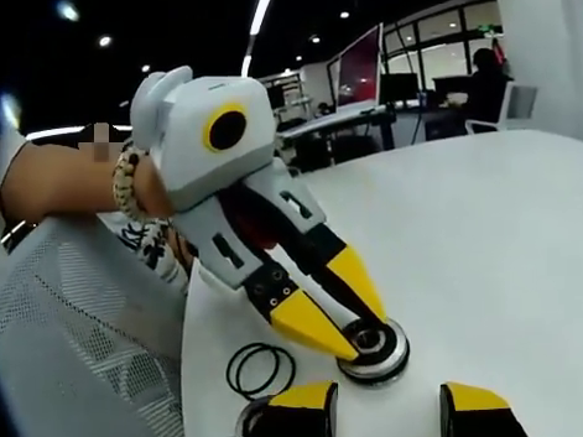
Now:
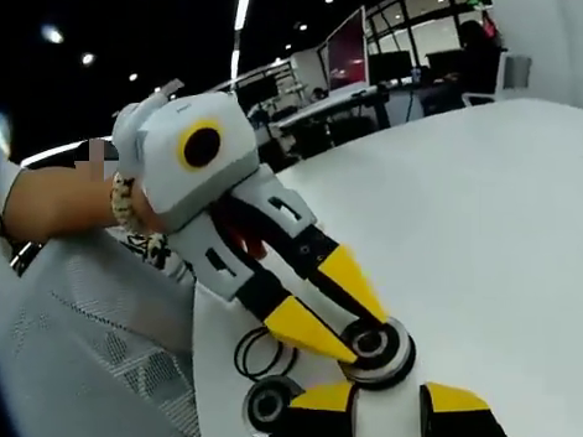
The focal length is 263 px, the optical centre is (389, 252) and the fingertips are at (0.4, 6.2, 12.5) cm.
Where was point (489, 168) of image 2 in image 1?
[495, 196]
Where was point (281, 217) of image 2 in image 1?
[292, 212]
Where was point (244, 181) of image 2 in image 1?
[257, 172]
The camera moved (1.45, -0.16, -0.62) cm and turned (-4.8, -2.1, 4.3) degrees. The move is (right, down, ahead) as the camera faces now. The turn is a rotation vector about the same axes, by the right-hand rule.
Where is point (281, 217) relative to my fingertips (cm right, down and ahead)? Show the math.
In image 1: (292, 212)
Lens distortion: too large to triangulate
Estimated depth ~ 14.0 cm
Right of the camera ~ -6.2 cm
Down from the camera ~ -2.0 cm
From the fingertips = (right, down, depth) - fingertips = (-6.2, -2.0, 14.0) - (0.4, 6.2, 12.5) = (-6.6, -8.2, 1.5) cm
Between the fingers? no
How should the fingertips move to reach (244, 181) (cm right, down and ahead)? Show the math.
In image 1: (257, 172)
Lens distortion: too large to triangulate
Estimated depth ~ 13.8 cm
Right of the camera ~ -8.8 cm
Down from the camera ~ -4.3 cm
From the fingertips = (right, down, depth) - fingertips = (-8.8, -4.3, 13.8) - (0.4, 6.2, 12.5) = (-9.2, -10.5, 1.3) cm
Between the fingers? no
